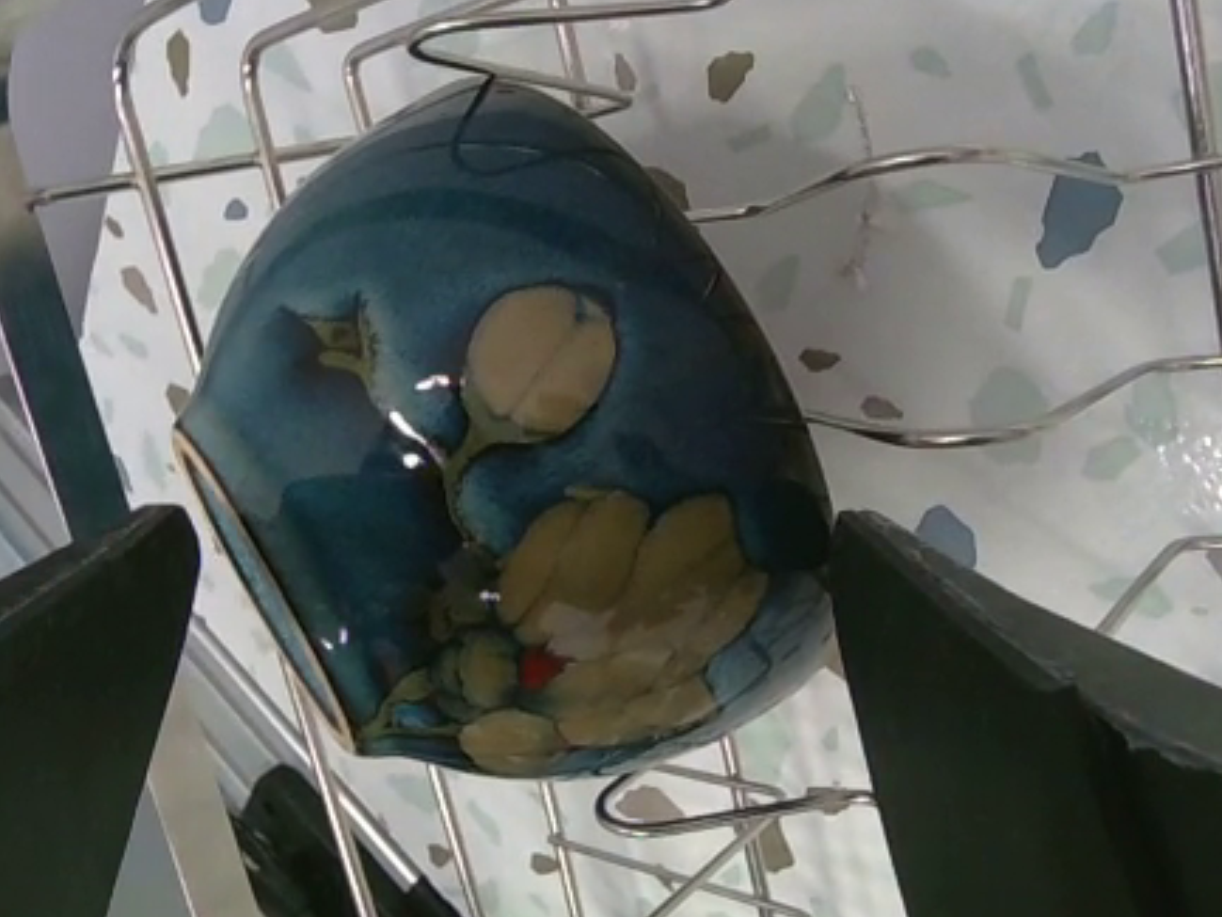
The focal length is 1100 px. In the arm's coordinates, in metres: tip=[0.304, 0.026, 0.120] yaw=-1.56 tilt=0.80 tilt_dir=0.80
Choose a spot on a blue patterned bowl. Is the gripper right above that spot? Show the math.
Blue patterned bowl: at (495, 486)
Spot straight below the gripper: (510, 534)
Gap right in the image ≈ 0.002 m
Gap up in the image ≈ 0.010 m
Image right, in the arm's axes = (cos(yaw), sin(yaw)) = (cos(-1.56), sin(-1.56)) = (0.011, -1.000)
Image up, in the arm's axes = (-sin(yaw), cos(yaw)) = (1.000, 0.011)
Move = gap right × image right + gap up × image up = 0.002 × (0.011, -1.000) + 0.010 × (1.000, 0.011) = (0.010, -0.002) m
Target = tip + move = (0.304, 0.026) + (0.010, -0.002) = (0.314, 0.024) m
Distance to move = √(0.010² + (-0.002)²) = 0.010 m
Lined up (within 0.02 m)? 0.010 < 0.02, so yes
